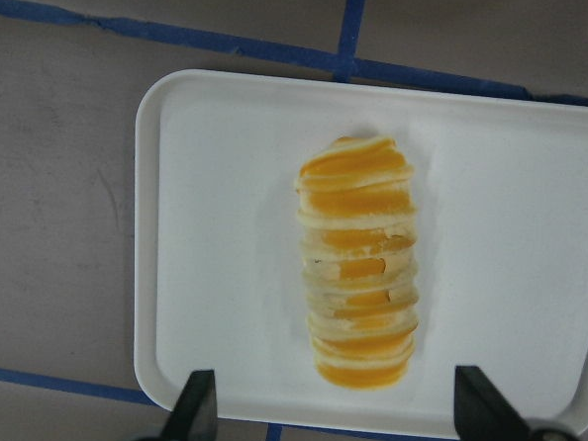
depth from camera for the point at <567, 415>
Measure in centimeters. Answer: 31.0
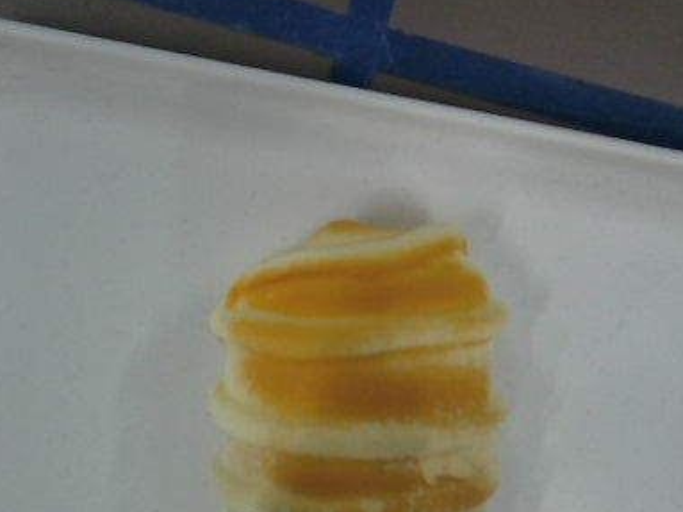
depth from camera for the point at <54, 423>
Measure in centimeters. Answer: 21.0
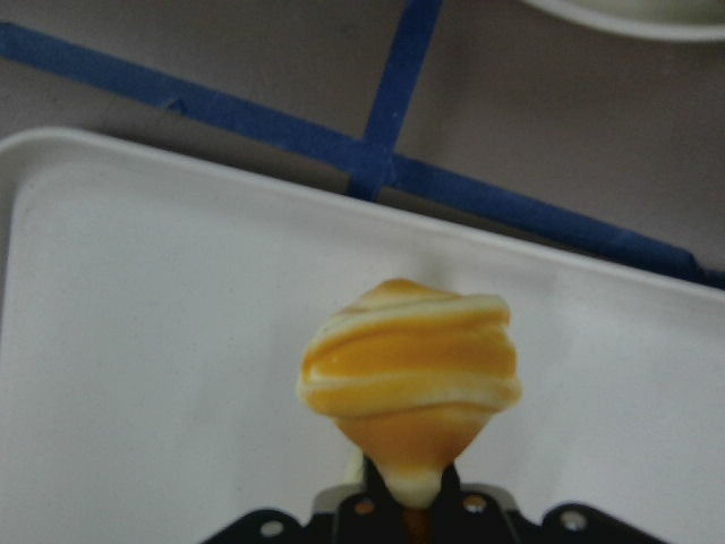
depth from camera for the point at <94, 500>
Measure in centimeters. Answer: 18.2
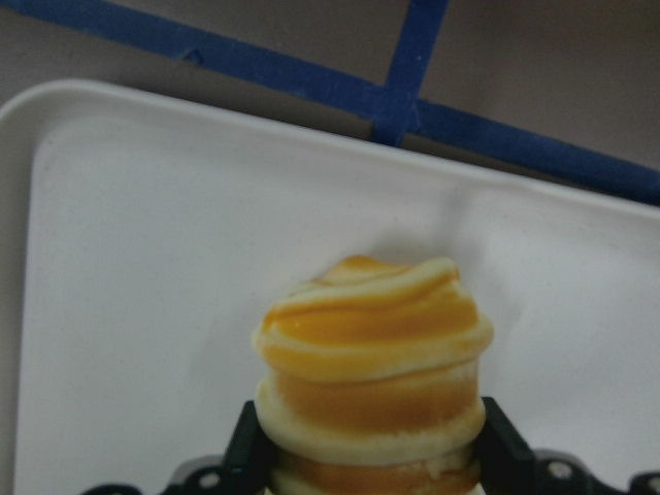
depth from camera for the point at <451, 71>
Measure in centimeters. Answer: 13.6
